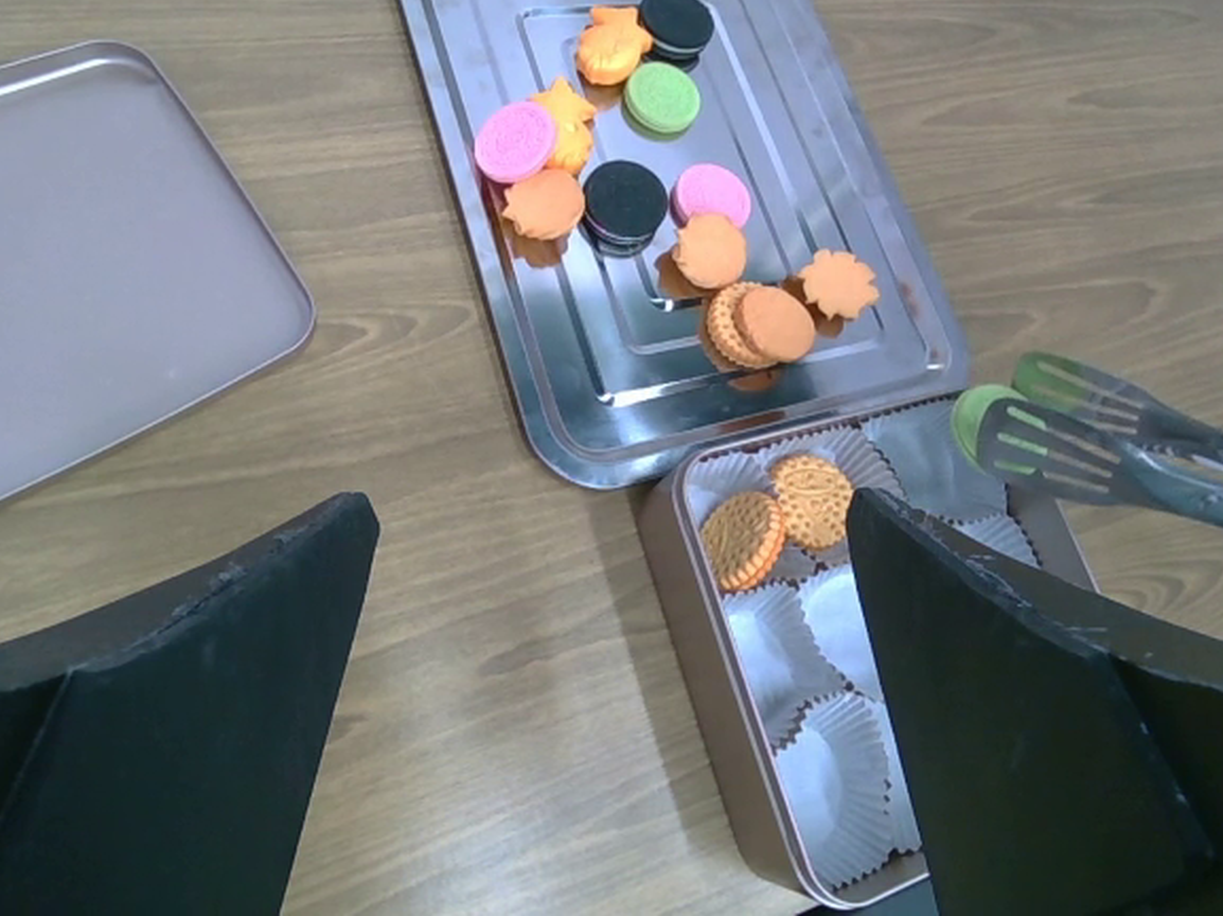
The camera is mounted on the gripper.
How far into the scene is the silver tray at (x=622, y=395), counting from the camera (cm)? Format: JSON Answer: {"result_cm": 41.2}
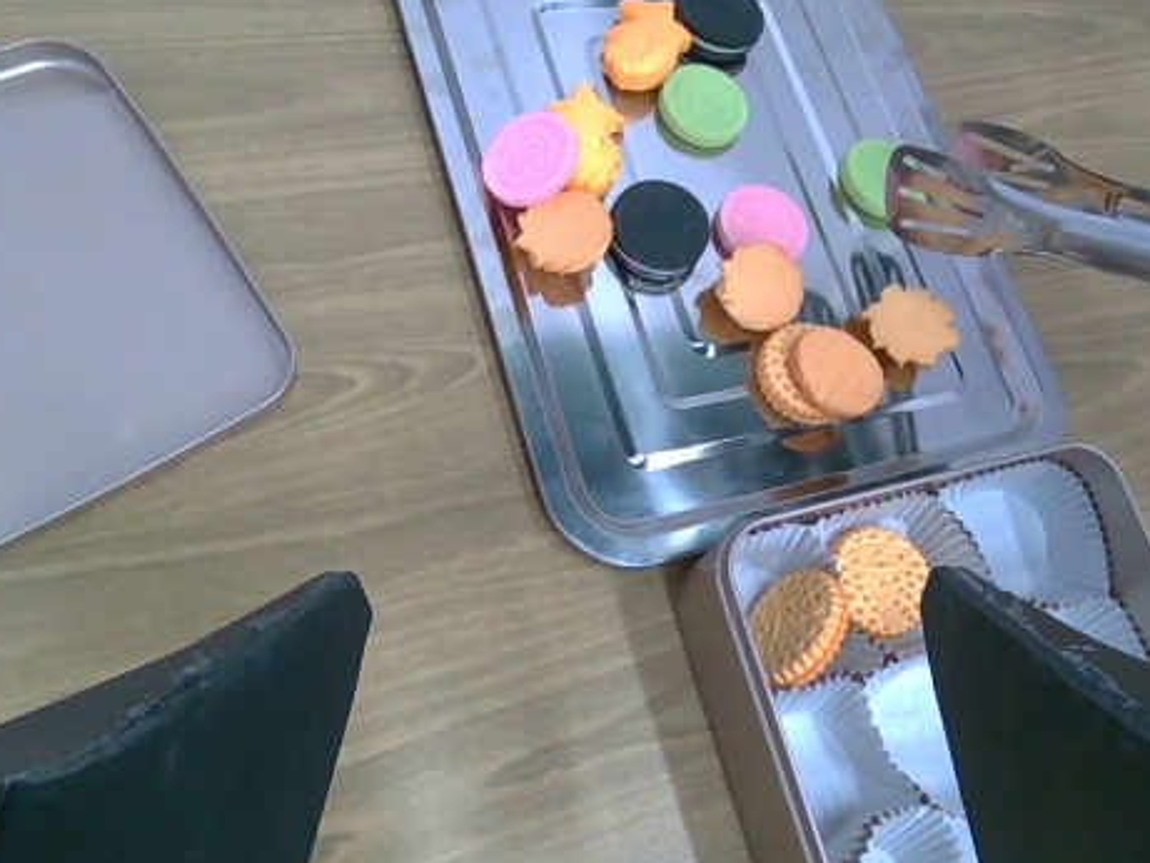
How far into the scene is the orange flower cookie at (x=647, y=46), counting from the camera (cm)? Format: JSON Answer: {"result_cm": 46.5}
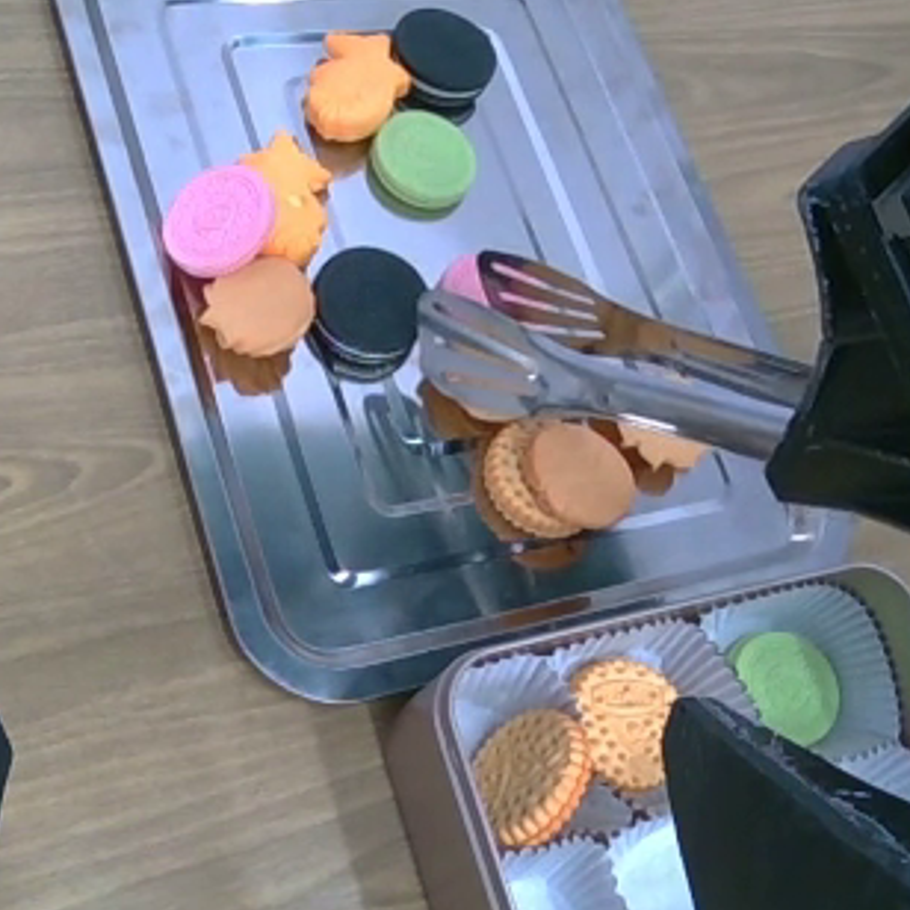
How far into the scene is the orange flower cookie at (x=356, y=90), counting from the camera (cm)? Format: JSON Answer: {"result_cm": 46.8}
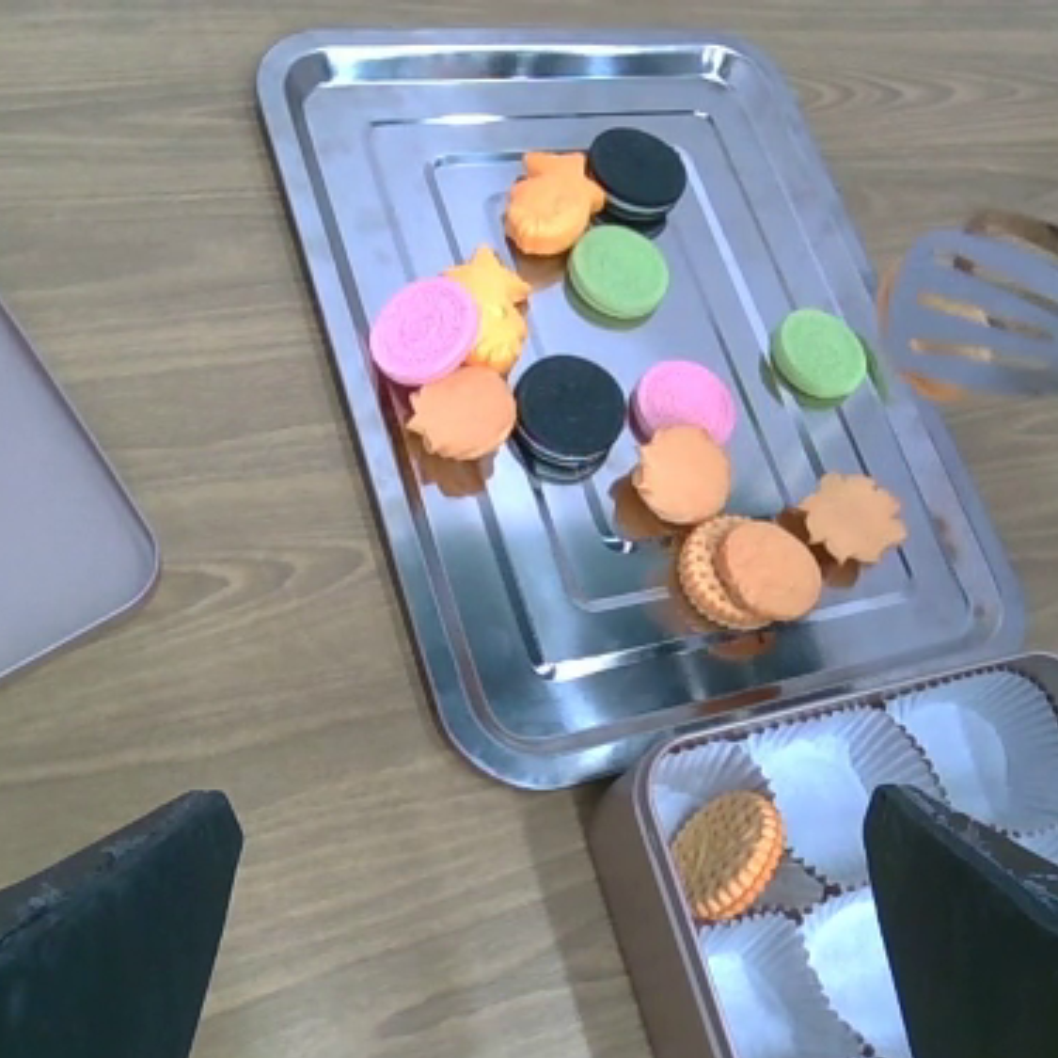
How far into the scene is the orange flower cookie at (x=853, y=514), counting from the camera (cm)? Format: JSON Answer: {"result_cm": 45.7}
